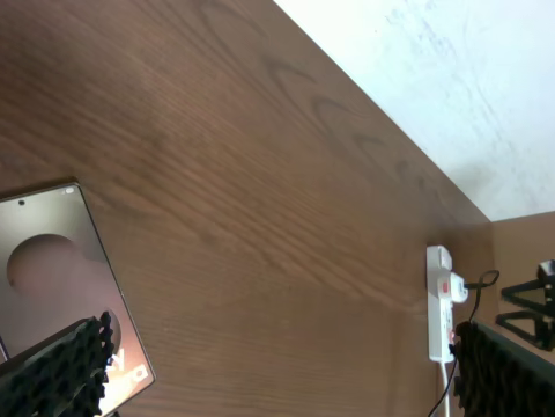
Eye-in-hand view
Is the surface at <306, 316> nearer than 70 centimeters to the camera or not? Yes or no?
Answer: Yes.
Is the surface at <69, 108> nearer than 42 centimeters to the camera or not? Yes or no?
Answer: Yes.
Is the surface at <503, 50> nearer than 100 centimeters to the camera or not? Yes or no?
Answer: Yes.
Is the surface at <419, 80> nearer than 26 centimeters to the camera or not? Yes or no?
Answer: No.
